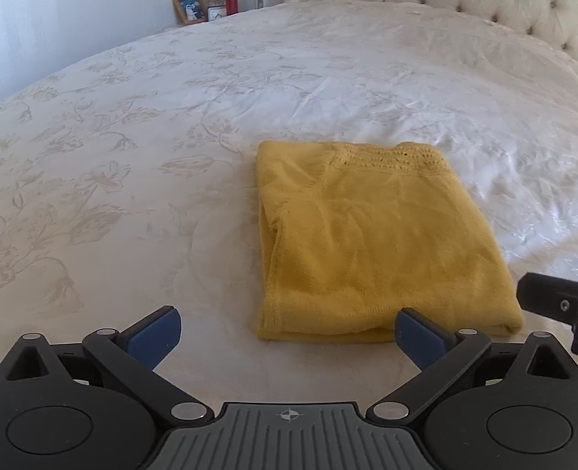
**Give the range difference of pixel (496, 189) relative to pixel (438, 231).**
Approx. 8.9 cm.

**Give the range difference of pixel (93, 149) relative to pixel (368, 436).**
Approx. 33.9 cm.

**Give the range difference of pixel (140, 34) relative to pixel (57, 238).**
Approx. 108.5 cm.

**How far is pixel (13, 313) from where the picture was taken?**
Approx. 20.4 cm.

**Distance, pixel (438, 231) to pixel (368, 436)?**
Approx. 22.9 cm.

